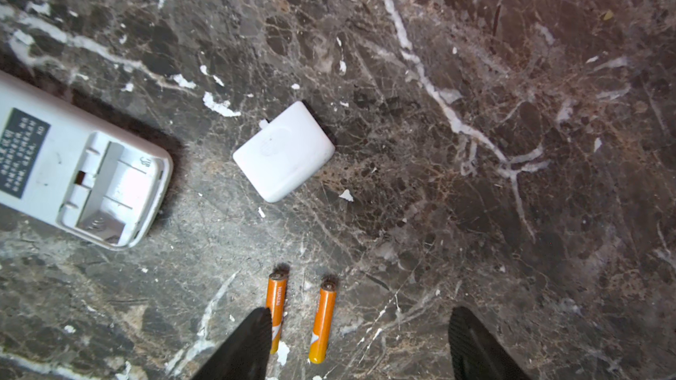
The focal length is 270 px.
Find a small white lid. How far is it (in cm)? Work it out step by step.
Position in the image: (291, 148)
Opposite edges: (247, 178), (318, 125)
Size in the image = √((318 - 247)² + (178 - 125)²) = 89 px
Physical size ≈ 4.8 cm
Distance from the camera = focal length · physical size / size in the image = 270 · 4.8 / 89 = 14.6 cm
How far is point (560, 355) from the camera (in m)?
0.184
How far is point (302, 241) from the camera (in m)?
0.161
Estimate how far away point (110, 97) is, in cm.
14.5
